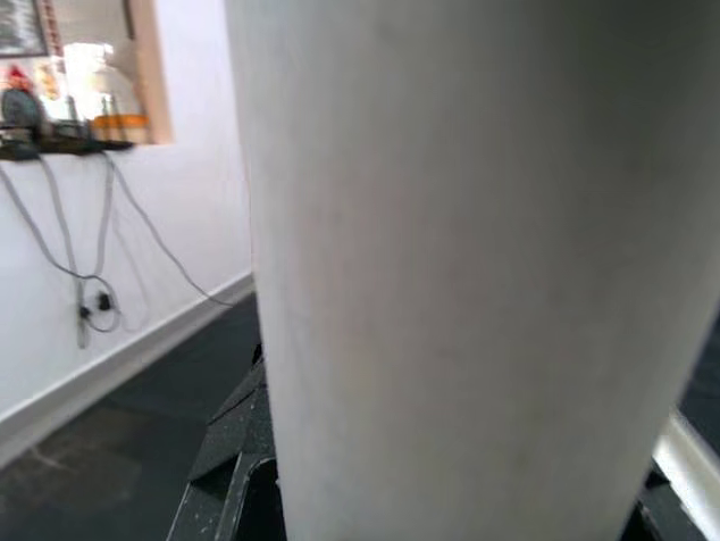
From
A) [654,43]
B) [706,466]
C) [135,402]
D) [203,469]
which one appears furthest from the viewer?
[135,402]

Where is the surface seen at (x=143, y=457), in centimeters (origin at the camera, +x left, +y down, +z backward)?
(17.6, 15.1, -37.4)

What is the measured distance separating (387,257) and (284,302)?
1.4 cm

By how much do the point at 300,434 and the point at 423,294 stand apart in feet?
0.09

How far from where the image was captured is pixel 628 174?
4.6cm

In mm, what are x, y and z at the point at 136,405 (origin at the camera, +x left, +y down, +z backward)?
(213, 128, -439)

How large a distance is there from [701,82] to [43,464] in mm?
463

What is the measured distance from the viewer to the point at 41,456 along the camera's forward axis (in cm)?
37.5

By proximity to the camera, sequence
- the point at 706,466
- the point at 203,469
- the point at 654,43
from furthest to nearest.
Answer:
the point at 706,466 > the point at 203,469 > the point at 654,43

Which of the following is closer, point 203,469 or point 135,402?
point 203,469

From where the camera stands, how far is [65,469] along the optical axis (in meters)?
0.36

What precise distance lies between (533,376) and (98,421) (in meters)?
0.47

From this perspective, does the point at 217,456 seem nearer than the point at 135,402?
Yes

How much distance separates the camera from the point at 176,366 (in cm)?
50.4

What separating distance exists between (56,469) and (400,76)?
1.427 ft

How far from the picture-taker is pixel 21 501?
0.33 metres

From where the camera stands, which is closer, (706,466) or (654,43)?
(654,43)

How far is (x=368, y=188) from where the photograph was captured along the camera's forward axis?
4.7 centimetres

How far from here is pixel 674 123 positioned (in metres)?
0.04

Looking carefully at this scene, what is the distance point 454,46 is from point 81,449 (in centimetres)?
44.8

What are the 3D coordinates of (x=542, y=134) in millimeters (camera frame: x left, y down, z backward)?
(-18, -13, -45)

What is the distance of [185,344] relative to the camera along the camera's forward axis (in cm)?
55.0

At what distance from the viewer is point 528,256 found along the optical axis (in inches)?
1.82
